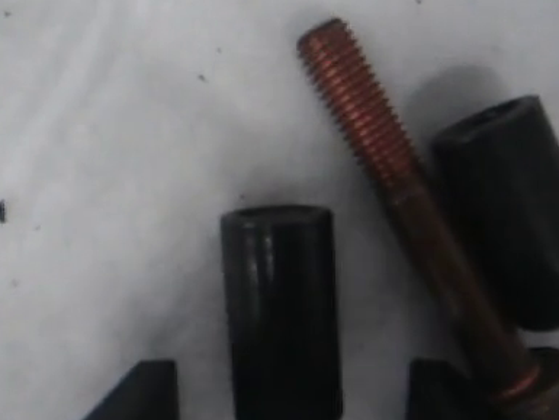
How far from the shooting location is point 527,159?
107mm

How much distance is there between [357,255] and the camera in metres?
0.123

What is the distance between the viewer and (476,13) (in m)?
0.118

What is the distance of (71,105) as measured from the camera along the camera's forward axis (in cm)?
11.4

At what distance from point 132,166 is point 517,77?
0.215 ft

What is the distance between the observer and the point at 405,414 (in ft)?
0.426

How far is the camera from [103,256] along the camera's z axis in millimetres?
119

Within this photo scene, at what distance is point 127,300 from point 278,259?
0.031 m

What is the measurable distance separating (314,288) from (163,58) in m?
0.043

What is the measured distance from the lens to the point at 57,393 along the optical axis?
0.122 metres

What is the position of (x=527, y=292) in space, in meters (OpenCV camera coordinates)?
(0.038, 0.013, 0.109)

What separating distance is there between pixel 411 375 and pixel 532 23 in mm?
61

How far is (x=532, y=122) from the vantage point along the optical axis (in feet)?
0.347

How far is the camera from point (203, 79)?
11.5 centimetres

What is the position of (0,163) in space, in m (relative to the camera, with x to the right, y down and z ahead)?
(-0.044, -0.007, 0.115)

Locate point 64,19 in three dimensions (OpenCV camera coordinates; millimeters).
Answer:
(-33, -29, 112)

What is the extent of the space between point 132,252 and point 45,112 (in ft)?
0.086

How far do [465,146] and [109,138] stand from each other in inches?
2.19
